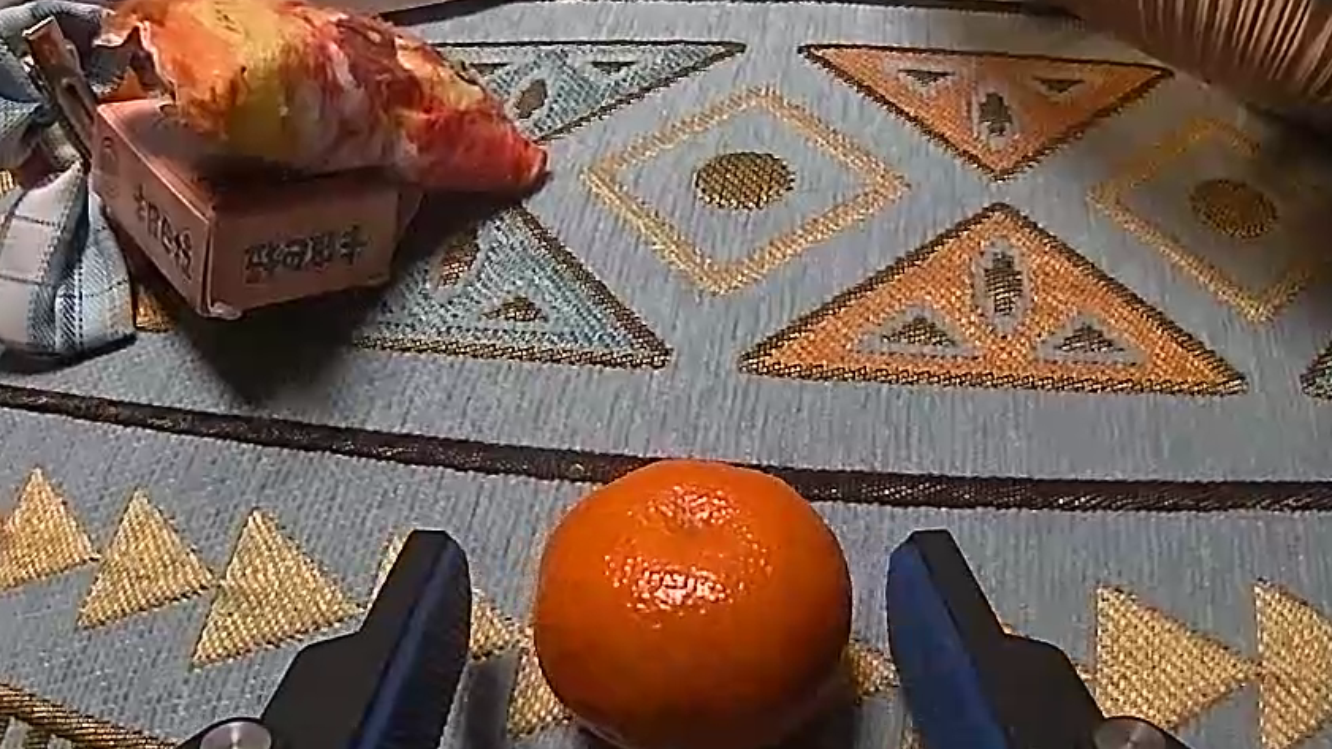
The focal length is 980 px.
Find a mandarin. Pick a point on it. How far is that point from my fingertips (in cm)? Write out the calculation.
Where the fingertips would meet: pixel (678, 572), depth ≈ 12.9 cm
Mandarin: pixel (692, 608), depth ≈ 10.0 cm
Ahead = object depth - fingertip depth = 10.0 - 12.9 = -2.9 cm
Right of the fingertips ≈ 0.1 cm
Down from the fingertips ≈ -0.4 cm
Straight-line distance = √(ahead² + right² + down²) = √((-2.9)² + 0.1² + (-0.4)²) = 2.9 cm
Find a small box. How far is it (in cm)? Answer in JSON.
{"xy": [257, 243], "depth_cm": 15.4}
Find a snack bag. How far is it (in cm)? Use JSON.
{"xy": [328, 100], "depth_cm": 15.2}
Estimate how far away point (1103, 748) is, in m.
0.074
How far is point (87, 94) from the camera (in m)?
0.177
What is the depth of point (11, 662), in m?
0.135
